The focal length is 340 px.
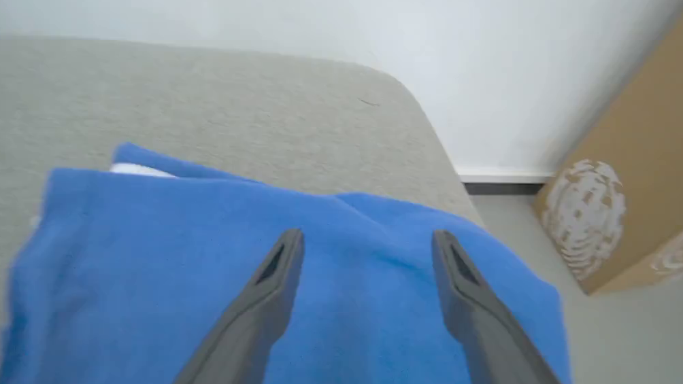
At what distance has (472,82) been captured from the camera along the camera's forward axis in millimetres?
593

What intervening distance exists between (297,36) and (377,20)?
0.121m

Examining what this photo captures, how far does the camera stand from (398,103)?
0.363 m

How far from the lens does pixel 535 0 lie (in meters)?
0.492

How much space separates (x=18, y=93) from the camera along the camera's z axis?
260 millimetres

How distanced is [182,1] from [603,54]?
2.303 feet

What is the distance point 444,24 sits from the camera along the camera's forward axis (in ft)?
1.672

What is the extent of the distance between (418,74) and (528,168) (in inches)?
16.79

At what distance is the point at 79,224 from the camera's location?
0.162 meters

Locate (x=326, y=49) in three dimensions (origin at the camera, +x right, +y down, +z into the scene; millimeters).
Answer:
(-22, -220, 523)

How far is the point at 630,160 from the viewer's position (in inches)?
23.82

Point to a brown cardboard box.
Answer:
(676, 123)

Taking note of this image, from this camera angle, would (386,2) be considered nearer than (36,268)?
No

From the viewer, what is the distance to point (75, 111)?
0.253m

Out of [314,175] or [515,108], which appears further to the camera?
[515,108]

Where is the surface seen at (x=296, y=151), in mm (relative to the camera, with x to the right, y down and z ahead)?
(-34, -31, 262)

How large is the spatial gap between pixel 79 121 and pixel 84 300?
157 millimetres

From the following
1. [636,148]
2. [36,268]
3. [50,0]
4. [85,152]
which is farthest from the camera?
[636,148]
